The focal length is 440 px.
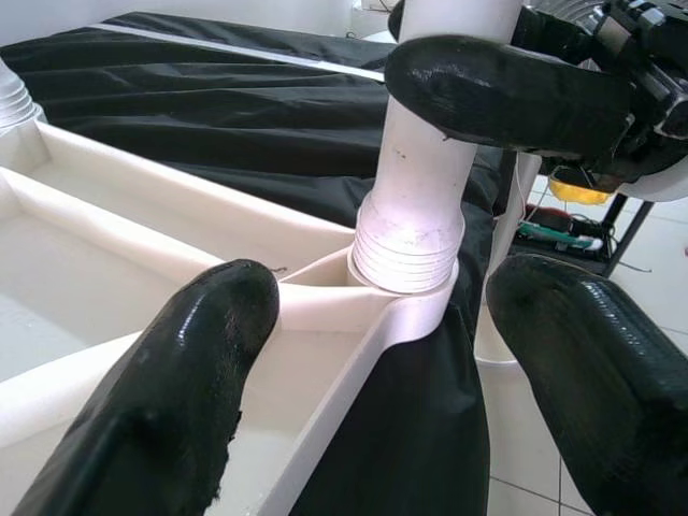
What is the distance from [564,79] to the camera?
0.112 metres

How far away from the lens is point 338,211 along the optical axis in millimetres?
279

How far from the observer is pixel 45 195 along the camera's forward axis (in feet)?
0.743

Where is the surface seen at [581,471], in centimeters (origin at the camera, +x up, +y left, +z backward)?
(-3.4, -3.6, -6.9)

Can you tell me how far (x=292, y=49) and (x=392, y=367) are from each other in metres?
0.473

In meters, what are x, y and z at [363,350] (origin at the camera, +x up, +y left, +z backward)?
(-0.036, -0.003, -0.174)

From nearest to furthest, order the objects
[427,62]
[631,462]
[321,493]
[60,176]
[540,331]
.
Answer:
[631,462] < [540,331] < [427,62] < [321,493] < [60,176]

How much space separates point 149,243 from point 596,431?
0.203 meters

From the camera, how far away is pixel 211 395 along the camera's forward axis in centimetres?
6.5

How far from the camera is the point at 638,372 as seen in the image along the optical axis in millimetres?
60

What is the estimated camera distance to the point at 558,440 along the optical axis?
74 mm

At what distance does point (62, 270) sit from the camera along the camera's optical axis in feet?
0.688

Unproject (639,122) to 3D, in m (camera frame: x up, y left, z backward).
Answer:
(0.044, -0.088, -0.132)

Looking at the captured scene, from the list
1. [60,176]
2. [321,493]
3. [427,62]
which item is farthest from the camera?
[60,176]

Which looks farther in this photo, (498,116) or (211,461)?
(498,116)

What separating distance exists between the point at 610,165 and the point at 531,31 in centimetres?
5.9

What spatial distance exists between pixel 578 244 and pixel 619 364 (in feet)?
3.700

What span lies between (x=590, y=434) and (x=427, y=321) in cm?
14.2

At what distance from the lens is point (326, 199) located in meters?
0.289

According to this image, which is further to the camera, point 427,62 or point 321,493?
point 321,493

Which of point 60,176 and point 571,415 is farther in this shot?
point 60,176

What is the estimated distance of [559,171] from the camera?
0.153m

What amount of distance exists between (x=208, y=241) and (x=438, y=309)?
0.130 m
